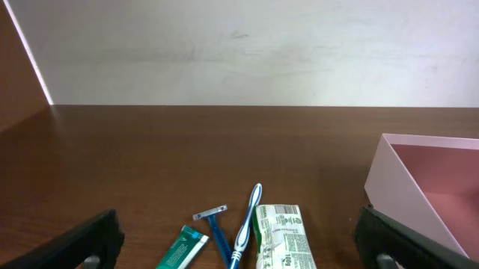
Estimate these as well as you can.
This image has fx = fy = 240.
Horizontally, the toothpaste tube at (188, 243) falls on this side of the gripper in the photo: left
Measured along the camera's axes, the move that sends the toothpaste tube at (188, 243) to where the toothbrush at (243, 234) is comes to 6.1 centimeters to the right, 0.8 centimeters up and 0.8 centimeters forward.
